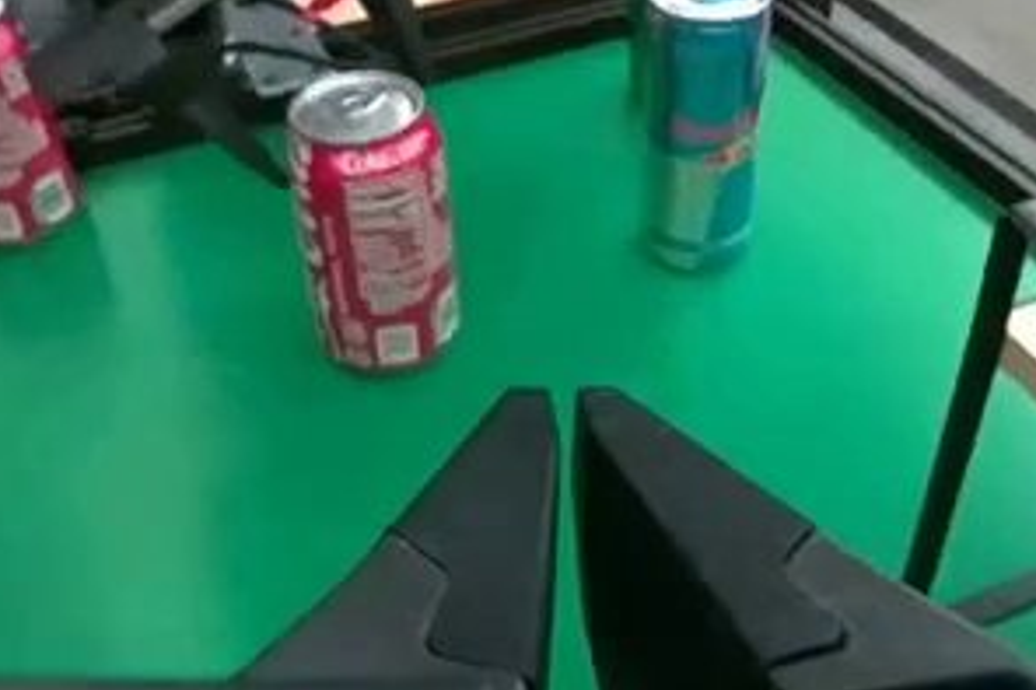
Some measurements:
Query: The red Coca-Cola can at [365, 152] is the target. Which way does the pale can at [708, 1] have to move in the image to reach it, right or left?
Result: left
Query: Would the red Coca-Cola can at [365, 152] be too wide to fit between fingers spread 10 cm apart? True or false?
Result: false
Query: Image question: is the pale can at [708, 1] up or down from the red Coca-Cola can at [365, 152]?
Result: up
